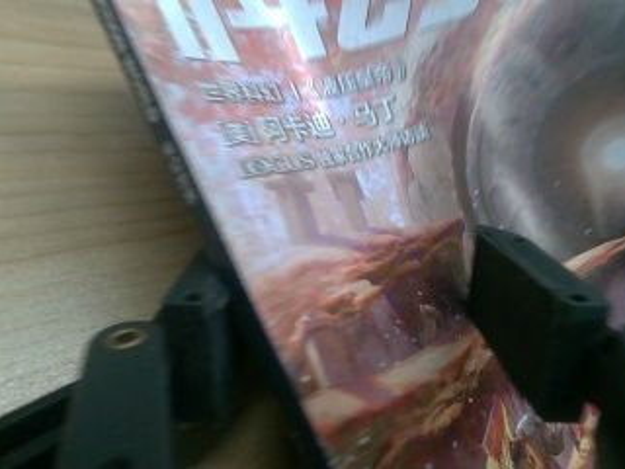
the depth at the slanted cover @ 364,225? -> About 3.6 inches
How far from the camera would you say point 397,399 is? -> About 3.4 inches
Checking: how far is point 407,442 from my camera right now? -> About 3.3 inches
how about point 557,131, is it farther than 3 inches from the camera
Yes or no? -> Yes
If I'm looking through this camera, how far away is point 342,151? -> About 3.7 inches
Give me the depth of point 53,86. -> About 5.0 inches
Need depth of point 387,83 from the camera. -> About 3.9 inches
